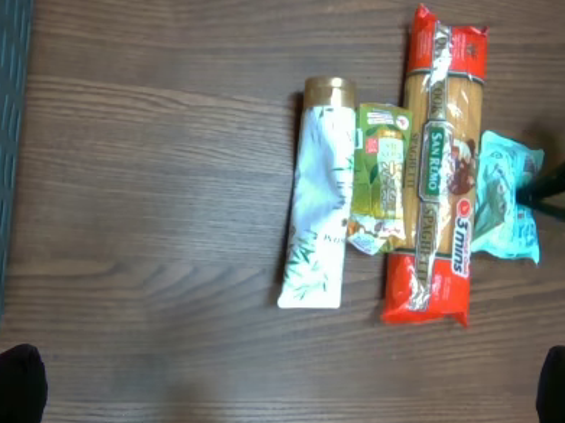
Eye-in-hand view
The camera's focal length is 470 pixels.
(1) Should the end effector go left or right so it's aligned with the green packet at pixel (376, 234)?
Solution: Right.
(2) Still short of the green packet at pixel (376, 234) after the jaws advance 170 millimetres straight ahead?
Solution: Yes.
